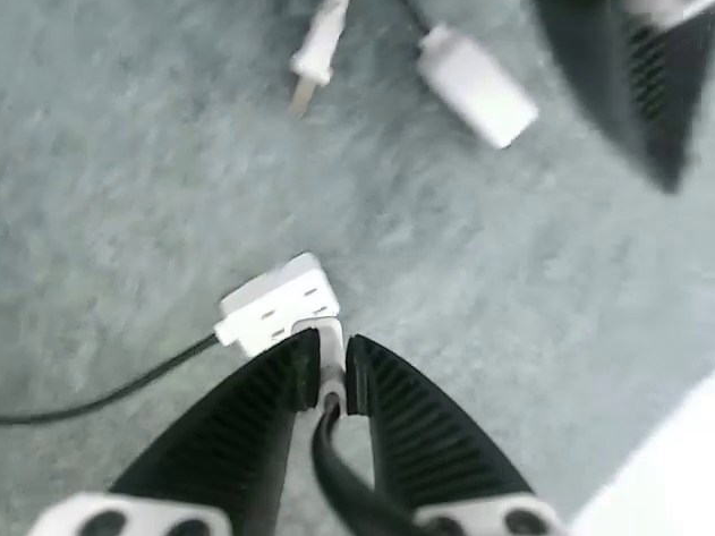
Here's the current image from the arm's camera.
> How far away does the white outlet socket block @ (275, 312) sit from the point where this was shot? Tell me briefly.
Looks like 23.3 cm.
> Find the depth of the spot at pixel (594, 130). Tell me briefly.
Estimated at 26.3 cm.
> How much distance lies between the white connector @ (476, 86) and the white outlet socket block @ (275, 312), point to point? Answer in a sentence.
My estimate is 12.9 cm.
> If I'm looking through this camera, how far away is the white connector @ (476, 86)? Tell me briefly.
Estimated at 20.5 cm.
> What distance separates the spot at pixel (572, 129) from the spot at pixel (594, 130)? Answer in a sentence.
They're about 1.4 cm apart.
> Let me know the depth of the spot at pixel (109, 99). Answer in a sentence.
It's roughly 19.3 cm from the lens.
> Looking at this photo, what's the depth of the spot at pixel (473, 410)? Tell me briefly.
Roughly 33.1 cm.
